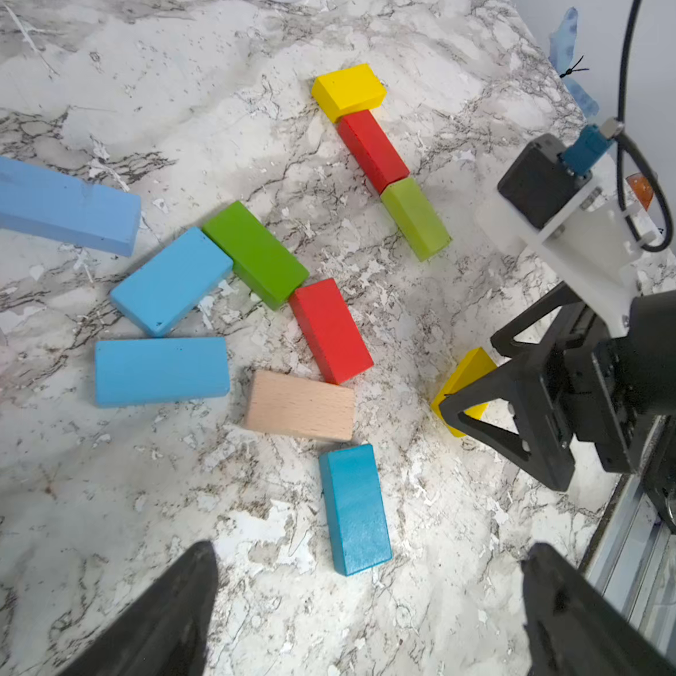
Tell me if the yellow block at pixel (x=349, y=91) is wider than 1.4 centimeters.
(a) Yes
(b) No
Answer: (a) Yes
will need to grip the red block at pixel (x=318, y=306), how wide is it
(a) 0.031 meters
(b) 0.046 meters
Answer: (a) 0.031 meters
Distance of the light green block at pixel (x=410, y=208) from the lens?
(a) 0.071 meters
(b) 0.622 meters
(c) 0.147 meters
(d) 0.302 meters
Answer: (d) 0.302 meters
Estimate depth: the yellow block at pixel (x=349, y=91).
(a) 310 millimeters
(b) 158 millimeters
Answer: (a) 310 millimeters
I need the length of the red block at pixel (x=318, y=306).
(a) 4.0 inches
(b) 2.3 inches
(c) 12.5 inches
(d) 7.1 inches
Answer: (b) 2.3 inches
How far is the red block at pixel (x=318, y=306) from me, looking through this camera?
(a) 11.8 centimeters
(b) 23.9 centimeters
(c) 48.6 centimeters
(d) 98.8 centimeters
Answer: (b) 23.9 centimeters
